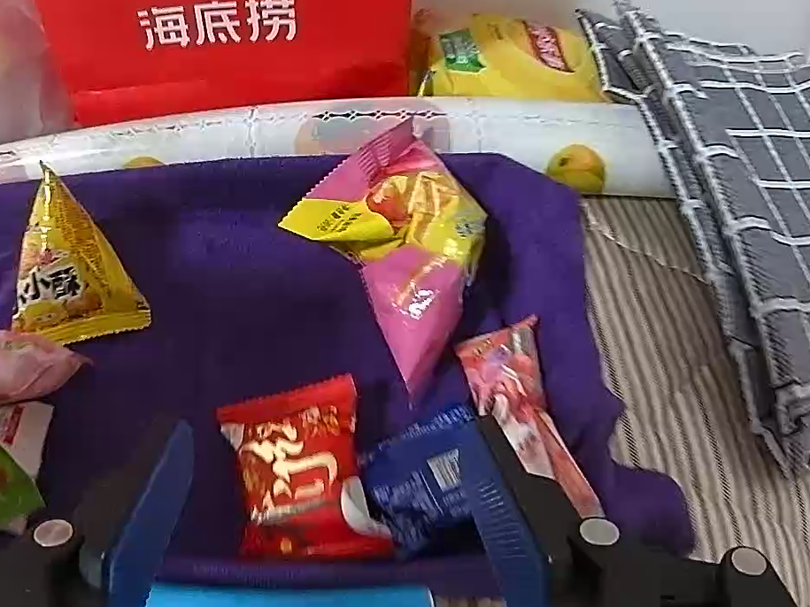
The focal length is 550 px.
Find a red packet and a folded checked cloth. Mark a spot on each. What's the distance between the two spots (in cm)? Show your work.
Red packet: pixel (300, 469), depth ≈ 18.2 cm
Folded checked cloth: pixel (778, 221), depth ≈ 23.7 cm
Gap across the image ≈ 29.4 cm
Depth gap = 23.7 − 18.2 = 5.5 cm
Straight-line distance = √(gap across the image² + depth gap²) = √(29.4² + 5.5²) = 29.9 cm
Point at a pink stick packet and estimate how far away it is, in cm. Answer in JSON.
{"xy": [521, 407], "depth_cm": 17.4}
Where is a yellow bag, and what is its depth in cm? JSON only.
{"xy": [504, 62], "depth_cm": 32.6}
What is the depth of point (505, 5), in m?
0.380
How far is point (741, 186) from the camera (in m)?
0.214
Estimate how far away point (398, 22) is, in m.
0.278
